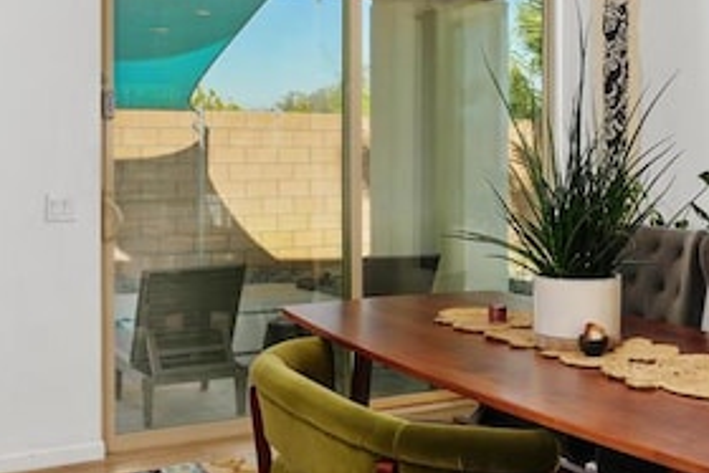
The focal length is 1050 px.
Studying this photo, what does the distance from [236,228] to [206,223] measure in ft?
0.47

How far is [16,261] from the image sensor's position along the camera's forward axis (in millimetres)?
4341

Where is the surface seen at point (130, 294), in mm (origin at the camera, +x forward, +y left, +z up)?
(4646, 937, -235)

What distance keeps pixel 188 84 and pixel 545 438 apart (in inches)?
124

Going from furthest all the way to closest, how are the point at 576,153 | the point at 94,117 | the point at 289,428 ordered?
the point at 94,117, the point at 576,153, the point at 289,428

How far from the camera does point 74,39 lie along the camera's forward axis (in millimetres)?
4352

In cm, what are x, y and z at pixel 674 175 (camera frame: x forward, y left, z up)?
(552, -173, 32)

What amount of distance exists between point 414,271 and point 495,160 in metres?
0.73

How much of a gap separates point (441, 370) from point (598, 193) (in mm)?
596

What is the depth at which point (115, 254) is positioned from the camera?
4578mm

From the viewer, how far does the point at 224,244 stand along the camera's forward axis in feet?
15.8

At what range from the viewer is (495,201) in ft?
17.9

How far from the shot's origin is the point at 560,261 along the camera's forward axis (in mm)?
2714

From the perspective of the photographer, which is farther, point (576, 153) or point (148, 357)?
point (148, 357)

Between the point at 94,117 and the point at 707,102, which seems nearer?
the point at 94,117

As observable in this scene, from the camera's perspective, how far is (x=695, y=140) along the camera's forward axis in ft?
17.7

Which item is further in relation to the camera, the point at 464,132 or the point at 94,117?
the point at 464,132

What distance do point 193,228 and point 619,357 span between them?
2.56 metres

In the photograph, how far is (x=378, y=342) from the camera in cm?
290

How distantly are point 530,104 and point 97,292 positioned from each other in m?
2.34

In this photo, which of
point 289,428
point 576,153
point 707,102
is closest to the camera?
point 289,428

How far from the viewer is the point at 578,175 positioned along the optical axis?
8.70 ft

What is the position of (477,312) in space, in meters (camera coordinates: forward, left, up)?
(3.34, -0.39, -0.24)
